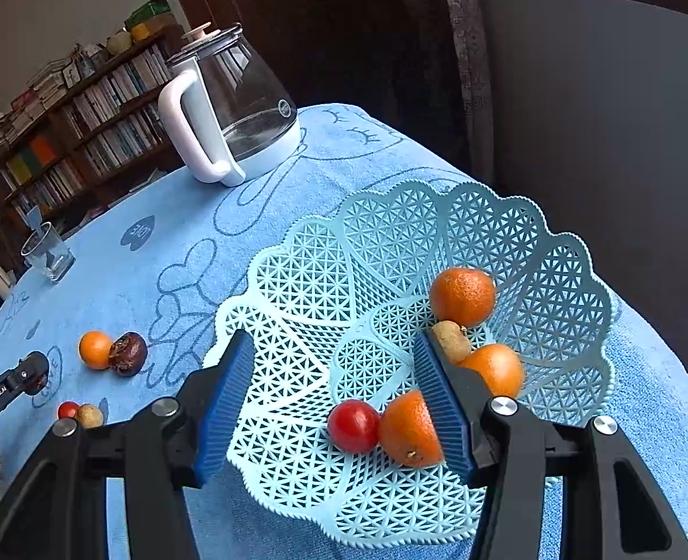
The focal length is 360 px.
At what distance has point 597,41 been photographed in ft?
1.442

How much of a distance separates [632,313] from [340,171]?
1.001 feet

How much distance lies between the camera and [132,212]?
485mm

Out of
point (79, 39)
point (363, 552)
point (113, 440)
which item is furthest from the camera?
point (79, 39)

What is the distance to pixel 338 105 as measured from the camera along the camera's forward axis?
1.741 ft

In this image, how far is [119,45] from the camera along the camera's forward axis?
3.774ft

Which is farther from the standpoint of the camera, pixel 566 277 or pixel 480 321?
pixel 480 321

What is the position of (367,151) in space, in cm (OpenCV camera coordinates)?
(2.7, -14.1, 37.9)

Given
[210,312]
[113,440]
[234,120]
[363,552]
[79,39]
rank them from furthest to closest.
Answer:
[79,39] > [234,120] > [210,312] > [363,552] > [113,440]

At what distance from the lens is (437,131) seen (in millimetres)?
1085

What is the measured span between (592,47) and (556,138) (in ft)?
0.988

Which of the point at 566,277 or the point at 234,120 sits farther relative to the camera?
the point at 234,120

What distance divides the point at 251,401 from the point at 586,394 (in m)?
0.167

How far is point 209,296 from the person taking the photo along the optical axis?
0.299 metres

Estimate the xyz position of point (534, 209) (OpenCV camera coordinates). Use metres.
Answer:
(0.111, -0.039, 0.185)

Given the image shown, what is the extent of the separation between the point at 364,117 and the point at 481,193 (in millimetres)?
329

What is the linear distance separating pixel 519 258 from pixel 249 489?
0.189 meters

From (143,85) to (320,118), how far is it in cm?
143.9

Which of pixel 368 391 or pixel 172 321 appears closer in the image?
pixel 368 391

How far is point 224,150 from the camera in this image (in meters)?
0.383

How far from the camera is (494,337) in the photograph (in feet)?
0.661

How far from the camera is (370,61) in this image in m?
1.203

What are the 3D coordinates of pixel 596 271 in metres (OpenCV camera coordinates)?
(0.668, -0.005, 0.781)
